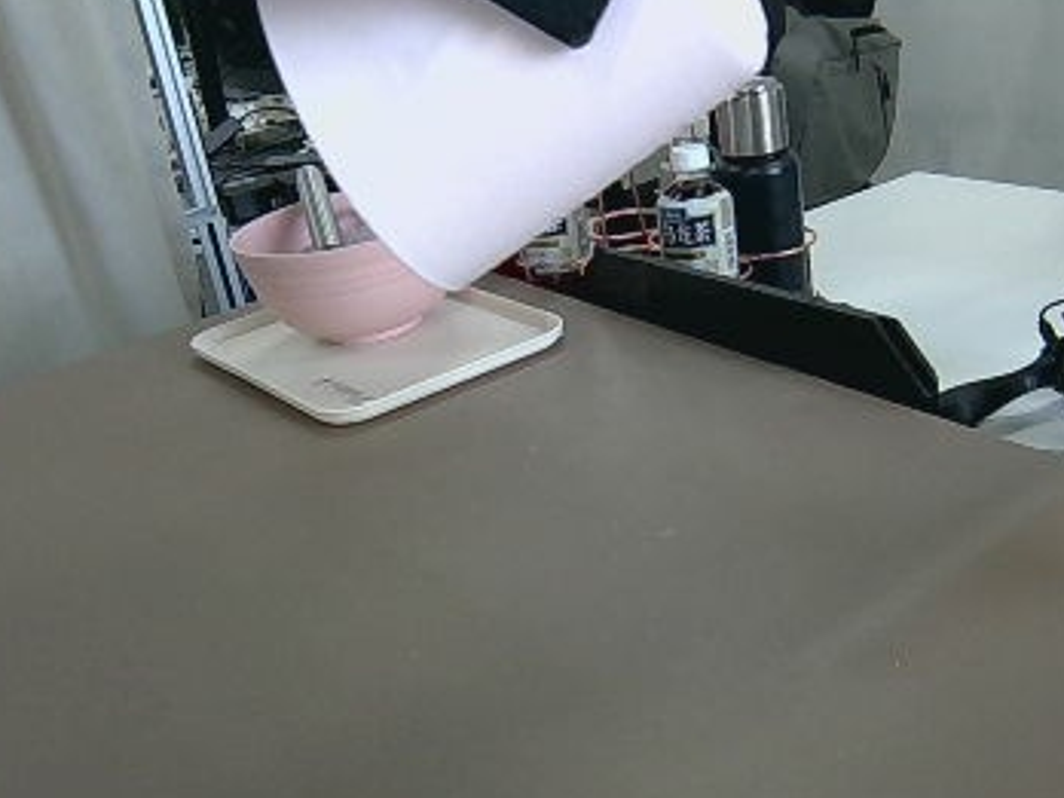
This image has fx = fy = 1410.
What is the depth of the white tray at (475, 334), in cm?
116.0
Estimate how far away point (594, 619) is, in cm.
73.4
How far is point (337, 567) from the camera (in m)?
0.835
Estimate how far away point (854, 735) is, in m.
0.612
